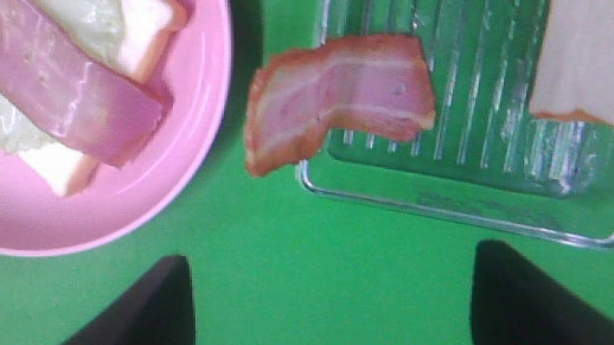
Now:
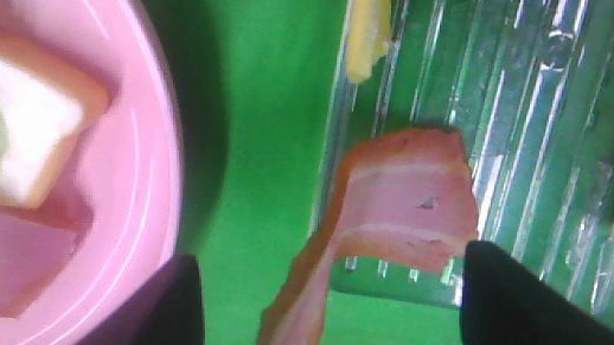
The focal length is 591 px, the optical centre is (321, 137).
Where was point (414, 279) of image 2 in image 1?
[392, 150]
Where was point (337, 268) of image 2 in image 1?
[336, 140]
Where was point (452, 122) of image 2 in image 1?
[414, 33]
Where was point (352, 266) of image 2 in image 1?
[349, 140]
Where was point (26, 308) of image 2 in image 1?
[125, 163]
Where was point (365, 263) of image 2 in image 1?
[358, 139]
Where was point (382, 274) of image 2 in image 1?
[370, 147]
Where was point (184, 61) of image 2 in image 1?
out of view
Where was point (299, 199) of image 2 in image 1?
hidden
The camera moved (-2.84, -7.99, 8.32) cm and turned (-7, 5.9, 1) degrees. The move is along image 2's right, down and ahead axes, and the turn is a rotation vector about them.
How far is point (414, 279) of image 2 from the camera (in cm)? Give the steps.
In image 1: (392, 150)
Lens distortion: small
Without the rotation = (392, 150) rotated by (7, -5.9, -1) degrees = (331, 77)
Disparity in y = 77 - 279 = -202 px
Pixels from centre = 77 - 137 = -60 px
Depth = (focal length * move down - pixels from centre * move ahead) / disparity = (591 * (-7.99) - (-60) * 8.32) / (-202) = (-4722.09 - (-499.2)) / (-202) = -4222.89 / (-202) = 20.9 cm
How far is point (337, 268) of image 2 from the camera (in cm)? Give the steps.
In image 1: (336, 140)
Lens distortion: small
Without the rotation = (336, 140) rotated by (7, -5.9, -1) degrees = (274, 68)
Disparity in y = 68 - 268 = -200 px
Pixels from centre = 68 - 137 = -69 px
Depth = (focal length * move down - pixels from centre * move ahead) / disparity = (591 * (-7.99) - (-69) * 8.32) / (-200) = (-4722.09 - (-574.08)) / (-200) = -4148.01 / (-200) = 20.7 cm
